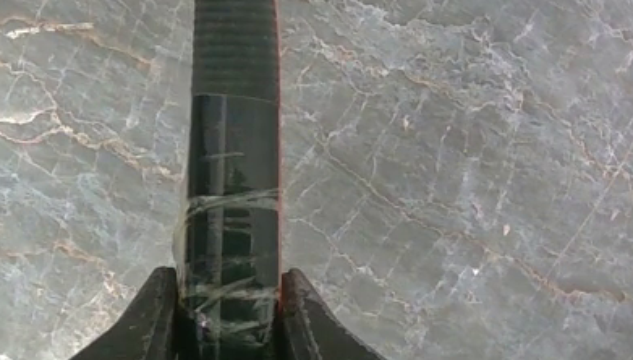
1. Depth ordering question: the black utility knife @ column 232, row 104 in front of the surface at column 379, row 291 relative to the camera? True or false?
True.
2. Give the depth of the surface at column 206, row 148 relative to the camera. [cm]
About 12.4 cm.
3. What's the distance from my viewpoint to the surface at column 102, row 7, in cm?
About 27.3 cm.
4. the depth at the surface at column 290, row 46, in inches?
About 11.7 in.
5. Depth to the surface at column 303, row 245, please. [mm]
About 311 mm.
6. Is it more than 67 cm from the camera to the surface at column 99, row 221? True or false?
False.
